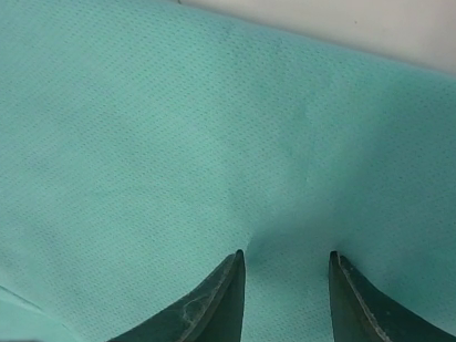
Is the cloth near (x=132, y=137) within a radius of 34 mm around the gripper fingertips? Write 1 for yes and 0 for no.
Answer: 0
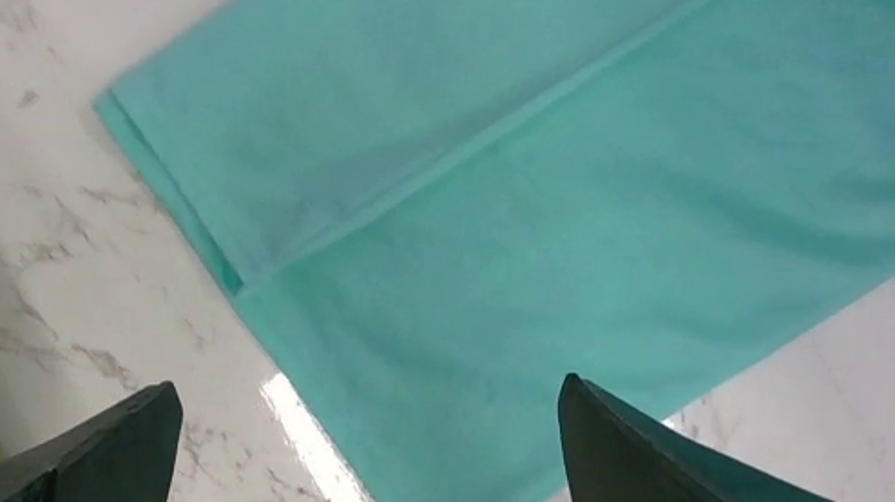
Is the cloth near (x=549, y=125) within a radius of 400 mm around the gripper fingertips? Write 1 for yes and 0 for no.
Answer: 1
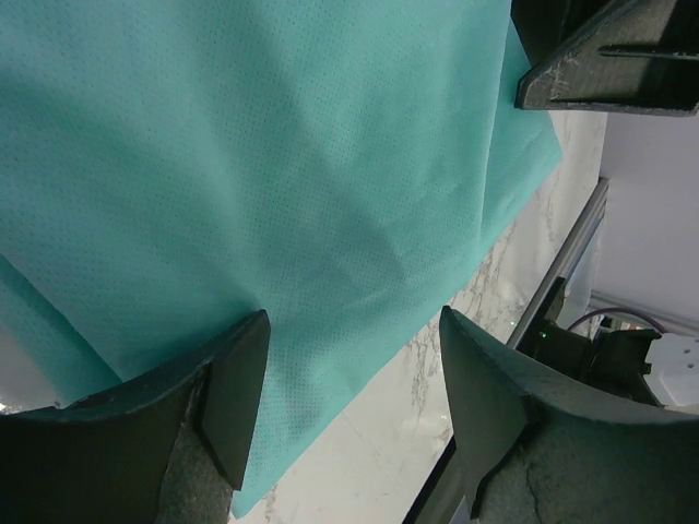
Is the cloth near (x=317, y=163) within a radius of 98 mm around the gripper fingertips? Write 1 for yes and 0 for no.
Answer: 1
